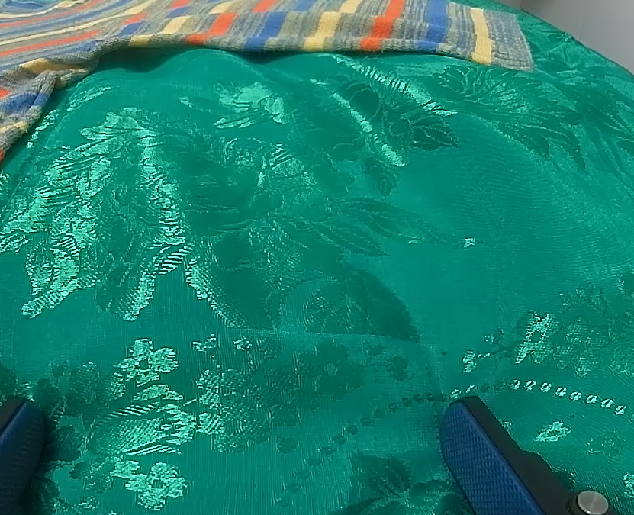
The spot at pixel (123, 327) from the spot at pixel (542, 252), distance, in centimetres?
12.3 cm
Say the depth of the spot at pixel (217, 406). Use centimetres.
9.9 cm
How far does the camera sit from the spot at pixel (427, 185), in centimetres?
15.5 cm
Looking at this photo, what's the depth of the spot at pixel (114, 4), in centimetres?
29.4 cm
Say the depth of the spot at pixel (123, 327). Use centimetres.
11.0 cm
What is the distance between the spot at pixel (406, 99) and the spot at pixel (427, 185), measured point to point, in centimetres?
5.3 cm
Estimate how far from the lens the spot at pixel (542, 252) is. Use centimetres.
13.4 cm
The spot at pixel (217, 406) to the spot at pixel (114, 4), how far, in centimetres?
32.4 cm
